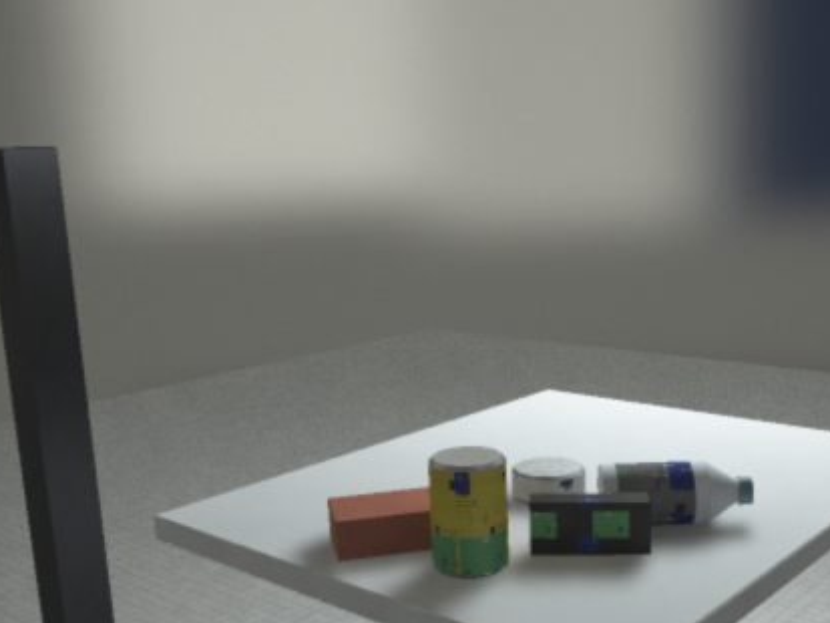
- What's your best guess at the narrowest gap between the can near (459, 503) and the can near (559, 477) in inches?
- About 5.4 inches
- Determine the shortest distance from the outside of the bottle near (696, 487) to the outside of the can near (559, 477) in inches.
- About 1.7 inches
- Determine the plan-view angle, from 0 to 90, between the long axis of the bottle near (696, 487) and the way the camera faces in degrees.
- About 86 deg
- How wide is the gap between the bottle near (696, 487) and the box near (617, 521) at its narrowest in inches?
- About 0.9 inches
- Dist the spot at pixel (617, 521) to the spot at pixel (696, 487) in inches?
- About 4.1 inches
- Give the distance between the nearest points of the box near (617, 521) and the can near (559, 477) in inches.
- About 4.3 inches
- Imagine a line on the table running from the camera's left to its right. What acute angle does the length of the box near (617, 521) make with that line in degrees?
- About 8 deg
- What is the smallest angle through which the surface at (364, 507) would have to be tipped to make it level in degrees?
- About 1 deg
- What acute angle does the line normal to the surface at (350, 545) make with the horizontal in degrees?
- About 0 deg
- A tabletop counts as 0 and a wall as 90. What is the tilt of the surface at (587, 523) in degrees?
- About 90 deg
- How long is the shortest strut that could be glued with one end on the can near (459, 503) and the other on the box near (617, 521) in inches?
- About 0.9 inches
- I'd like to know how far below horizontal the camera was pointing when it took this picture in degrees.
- About 8 deg
